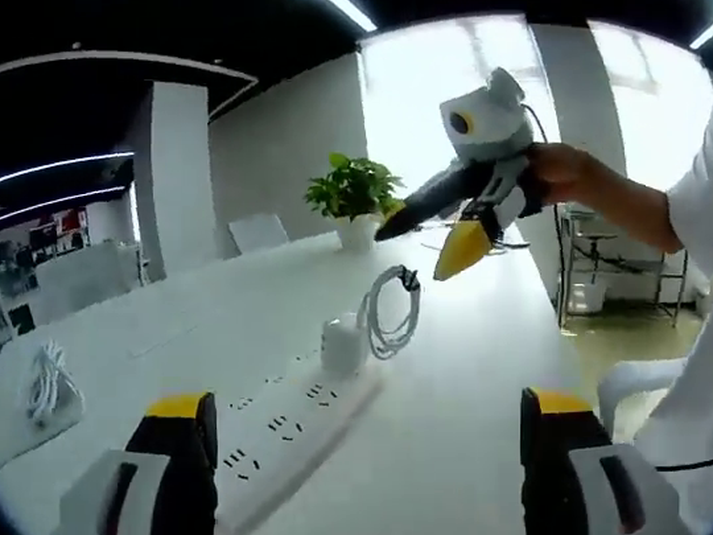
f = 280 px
- What is the depth value of point <147, 171>? I need it in m.
= 2.06
- What is the depth value of point <314, 404>? I need it in m.
= 0.20
- What is the depth value of point <252, 123>? I need it in m.
= 2.90
- What is the depth value of point <510, 404>? I need it in m.
= 0.19
- What is the depth value of point <225, 135>? I need it in m.
= 3.16
- What is the depth value of point <317, 484>? I need it in m.
= 0.15
- How far back from the lens is point <173, 218>? I need it in m.
= 2.27
